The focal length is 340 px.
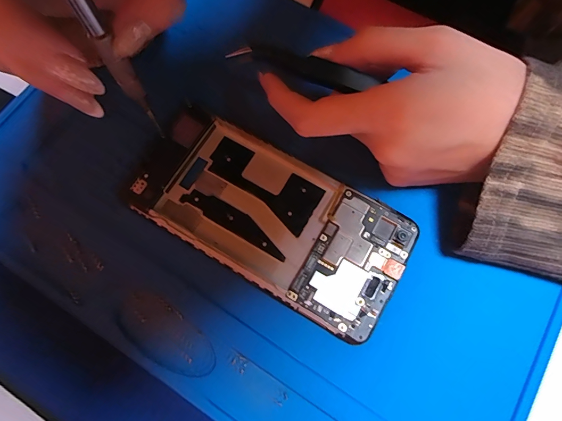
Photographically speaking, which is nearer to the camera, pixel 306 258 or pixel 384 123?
pixel 384 123

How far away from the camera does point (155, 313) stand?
0.172 meters

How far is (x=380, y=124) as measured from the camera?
145 millimetres

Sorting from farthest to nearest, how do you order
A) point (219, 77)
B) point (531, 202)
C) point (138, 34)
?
point (219, 77) → point (531, 202) → point (138, 34)

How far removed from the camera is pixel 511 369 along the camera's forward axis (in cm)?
16.6

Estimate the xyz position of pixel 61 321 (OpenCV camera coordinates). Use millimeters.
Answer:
(-108, 55, 169)

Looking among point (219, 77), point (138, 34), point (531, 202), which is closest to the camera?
point (138, 34)

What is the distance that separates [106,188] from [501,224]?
0.665 ft

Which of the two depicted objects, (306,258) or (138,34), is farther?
(306,258)

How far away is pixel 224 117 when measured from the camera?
0.655 feet

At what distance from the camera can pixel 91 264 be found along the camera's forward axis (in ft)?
0.587

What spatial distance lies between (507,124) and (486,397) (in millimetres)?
128

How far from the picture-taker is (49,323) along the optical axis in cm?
16.9

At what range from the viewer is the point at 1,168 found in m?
0.195

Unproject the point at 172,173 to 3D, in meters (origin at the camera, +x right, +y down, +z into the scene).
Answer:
(-0.060, -0.020, 0.188)

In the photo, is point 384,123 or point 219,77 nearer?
point 384,123

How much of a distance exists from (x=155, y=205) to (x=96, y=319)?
0.206 feet

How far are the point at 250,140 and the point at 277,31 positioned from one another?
7.9 cm

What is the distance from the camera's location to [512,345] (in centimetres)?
17.2

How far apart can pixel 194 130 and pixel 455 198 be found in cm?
15.0

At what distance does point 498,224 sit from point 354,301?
0.251 feet

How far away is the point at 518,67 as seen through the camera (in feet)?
0.504

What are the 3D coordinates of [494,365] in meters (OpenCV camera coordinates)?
(0.105, 0.076, 0.169)
